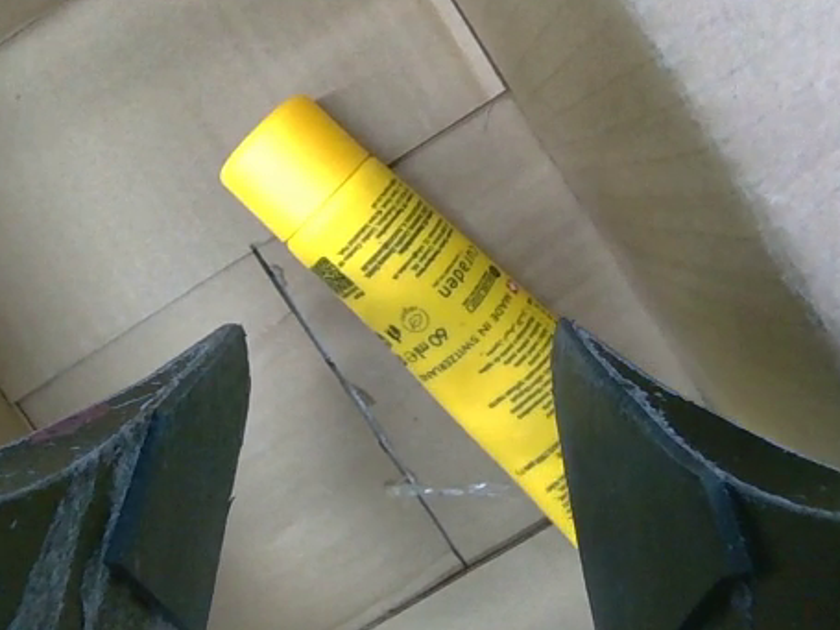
Relative to the box at [676, 43], is the yellow bottle up or down in the image?
down
Judging by the photo, is the yellow bottle more to the left or more to the right than the box at [676, 43]?
left
Depth relative to the camera, the yellow bottle vs the box at [676, 43]: closer or farther?
farther
